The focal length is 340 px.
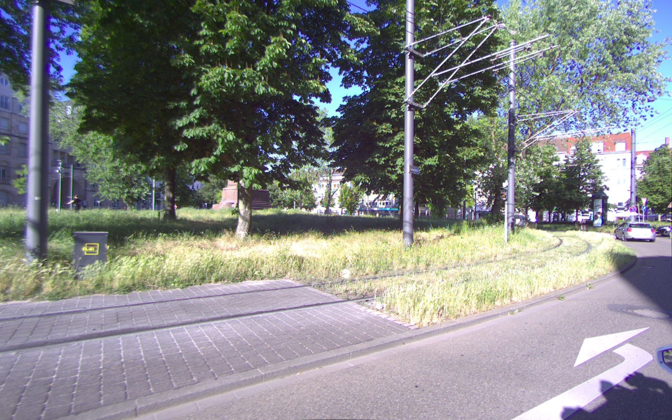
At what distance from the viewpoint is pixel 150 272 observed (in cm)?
679

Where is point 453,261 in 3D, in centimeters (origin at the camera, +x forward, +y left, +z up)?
(1068, -355, -146)

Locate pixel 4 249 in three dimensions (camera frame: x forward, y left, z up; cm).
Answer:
(661, 640, -68)

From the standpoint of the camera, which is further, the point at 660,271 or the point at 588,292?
the point at 660,271

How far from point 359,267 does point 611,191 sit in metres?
91.7

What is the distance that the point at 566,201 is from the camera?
56.4 metres

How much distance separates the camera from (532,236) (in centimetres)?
2139

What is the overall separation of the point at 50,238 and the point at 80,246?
1.46 m

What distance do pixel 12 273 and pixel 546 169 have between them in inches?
2549

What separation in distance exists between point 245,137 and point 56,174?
7603 cm

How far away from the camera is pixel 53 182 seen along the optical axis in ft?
240

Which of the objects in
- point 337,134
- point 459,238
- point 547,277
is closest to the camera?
point 547,277

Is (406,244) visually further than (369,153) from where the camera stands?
No

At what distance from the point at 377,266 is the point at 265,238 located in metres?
3.83

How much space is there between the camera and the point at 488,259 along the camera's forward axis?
37.0 feet

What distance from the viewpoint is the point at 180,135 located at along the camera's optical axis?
1056 centimetres

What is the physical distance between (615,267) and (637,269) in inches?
29.7

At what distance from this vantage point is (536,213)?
71.4 meters

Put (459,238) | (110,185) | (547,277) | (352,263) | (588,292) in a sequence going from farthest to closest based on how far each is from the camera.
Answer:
(110,185) → (459,238) → (352,263) → (547,277) → (588,292)

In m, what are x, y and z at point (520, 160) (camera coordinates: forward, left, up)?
(29.56, -15.65, 4.32)

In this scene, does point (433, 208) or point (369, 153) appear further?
point (433, 208)

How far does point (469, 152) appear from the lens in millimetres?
16363

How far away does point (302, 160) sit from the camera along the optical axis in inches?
461
